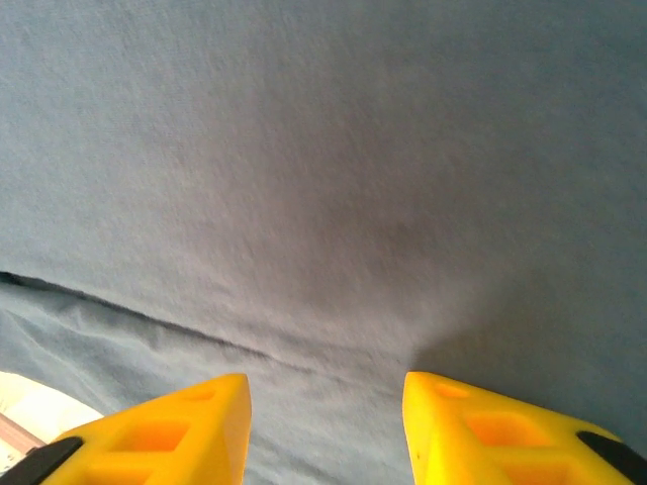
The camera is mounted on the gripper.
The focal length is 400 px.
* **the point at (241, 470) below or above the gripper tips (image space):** below
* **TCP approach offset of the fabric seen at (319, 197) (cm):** 1.2
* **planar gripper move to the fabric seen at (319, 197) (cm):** 0.1 to the left, 4.4 up
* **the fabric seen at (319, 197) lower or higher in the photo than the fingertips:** higher
